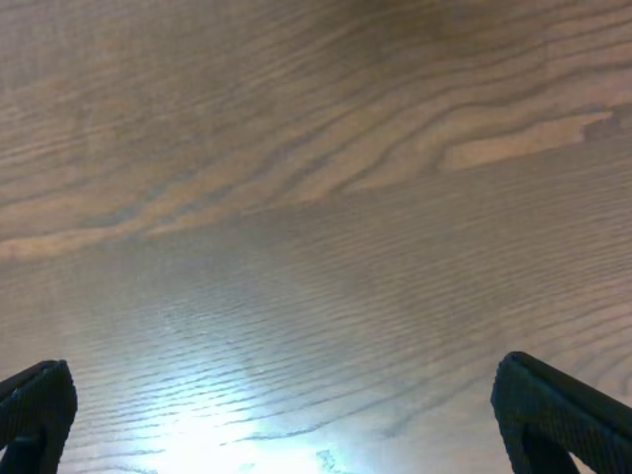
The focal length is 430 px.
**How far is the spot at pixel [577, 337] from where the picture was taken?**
12.4 inches, roughly.

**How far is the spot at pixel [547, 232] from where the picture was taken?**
12.3 inches, roughly.

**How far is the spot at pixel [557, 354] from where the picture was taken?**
12.4 inches, roughly.

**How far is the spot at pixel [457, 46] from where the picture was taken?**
12.2 inches, roughly.

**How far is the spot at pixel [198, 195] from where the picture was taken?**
12.2 inches, roughly.

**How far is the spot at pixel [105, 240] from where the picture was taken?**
12.2 inches, roughly.

